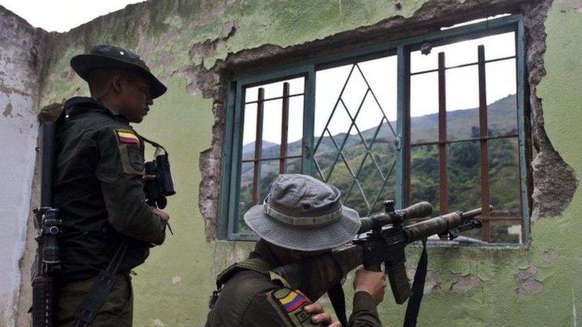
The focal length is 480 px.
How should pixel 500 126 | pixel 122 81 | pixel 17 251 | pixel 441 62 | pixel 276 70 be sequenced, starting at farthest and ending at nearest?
pixel 500 126
pixel 17 251
pixel 276 70
pixel 441 62
pixel 122 81

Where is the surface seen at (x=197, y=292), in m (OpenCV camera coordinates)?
(-0.62, 0.86, 3.20)

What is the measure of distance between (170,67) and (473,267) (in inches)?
102

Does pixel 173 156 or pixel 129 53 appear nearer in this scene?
pixel 129 53

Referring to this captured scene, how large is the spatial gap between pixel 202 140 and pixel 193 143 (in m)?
0.09

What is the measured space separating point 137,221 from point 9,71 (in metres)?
3.55

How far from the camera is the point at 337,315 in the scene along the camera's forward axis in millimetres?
1866

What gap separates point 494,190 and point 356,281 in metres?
10.2

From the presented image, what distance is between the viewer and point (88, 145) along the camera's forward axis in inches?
72.3

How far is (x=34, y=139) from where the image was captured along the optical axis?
15.4 feet

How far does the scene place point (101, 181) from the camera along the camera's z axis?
70.9 inches

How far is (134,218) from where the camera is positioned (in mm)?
1792

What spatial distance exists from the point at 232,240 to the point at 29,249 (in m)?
2.45

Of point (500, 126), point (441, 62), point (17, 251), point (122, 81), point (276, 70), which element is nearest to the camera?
point (122, 81)

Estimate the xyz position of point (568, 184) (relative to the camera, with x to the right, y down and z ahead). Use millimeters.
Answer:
(1236, 95, 2150)

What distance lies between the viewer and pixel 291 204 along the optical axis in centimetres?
141

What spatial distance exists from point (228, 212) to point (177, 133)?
75 centimetres

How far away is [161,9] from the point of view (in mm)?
3850

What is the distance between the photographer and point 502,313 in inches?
86.5

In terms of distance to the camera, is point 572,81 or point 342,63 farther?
point 342,63

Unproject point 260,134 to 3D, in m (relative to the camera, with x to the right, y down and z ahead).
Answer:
(-0.21, -0.20, 3.34)

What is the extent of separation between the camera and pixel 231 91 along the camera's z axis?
344 cm

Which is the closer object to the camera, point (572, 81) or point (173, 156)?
point (572, 81)
